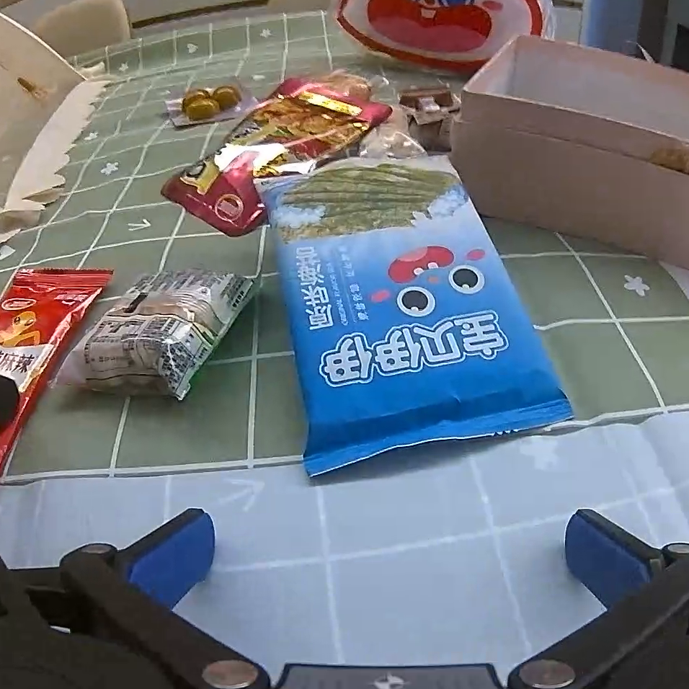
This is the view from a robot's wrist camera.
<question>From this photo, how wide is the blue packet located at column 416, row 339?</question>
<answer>8.4 centimetres</answer>
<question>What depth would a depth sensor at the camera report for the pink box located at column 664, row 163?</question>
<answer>21.4 centimetres</answer>
